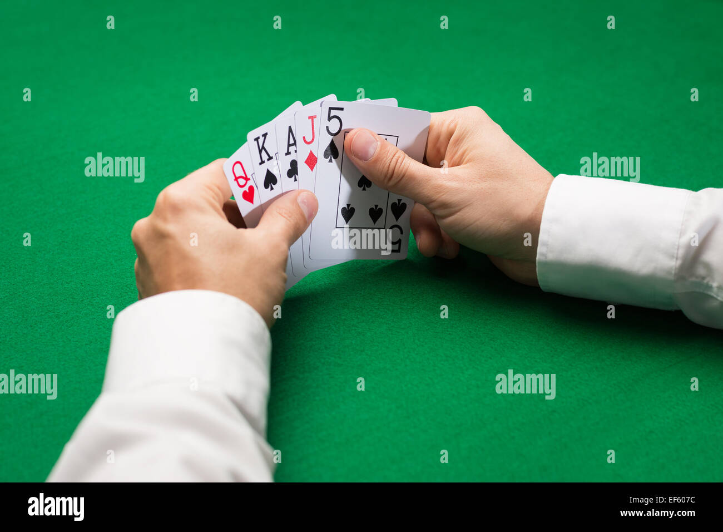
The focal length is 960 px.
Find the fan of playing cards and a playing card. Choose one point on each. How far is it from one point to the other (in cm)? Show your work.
Fan of playing cards: at (329, 180), depth: about 56.3 cm
Playing card: at (292, 168), depth: about 54.5 cm
Offset in the image plane: about 2.1 cm
Depth offset = 56.3 - 54.5 = 1.8 cm
Total distance = sqrt(offset in the image plane^2 + depth offset^2) = sqrt(2.1^2 + 1.8^2) = 2.8 cm
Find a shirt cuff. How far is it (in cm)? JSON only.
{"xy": [194, 348], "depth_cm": 43.4}
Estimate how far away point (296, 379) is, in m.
0.503
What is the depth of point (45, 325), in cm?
54.0
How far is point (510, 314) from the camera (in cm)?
54.0
